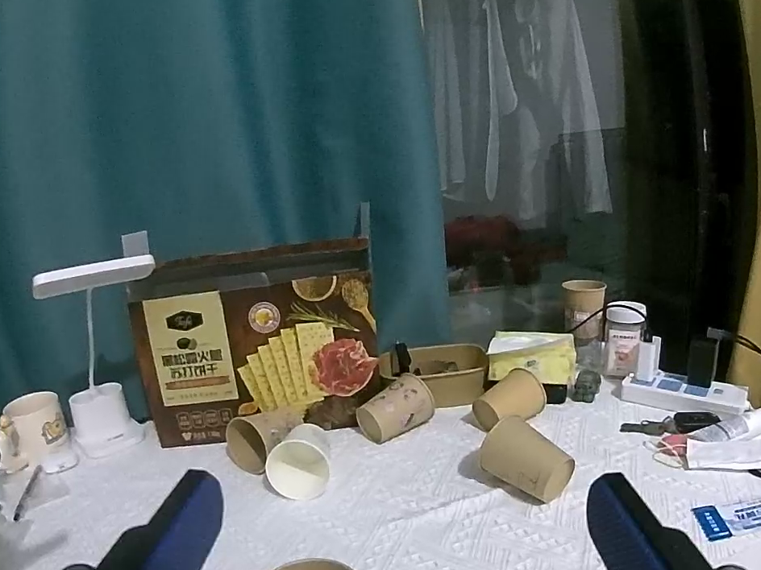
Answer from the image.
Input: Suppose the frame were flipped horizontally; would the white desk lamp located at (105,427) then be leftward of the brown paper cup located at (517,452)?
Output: No.
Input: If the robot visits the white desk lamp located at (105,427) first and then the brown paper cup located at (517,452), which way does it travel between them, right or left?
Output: Right.
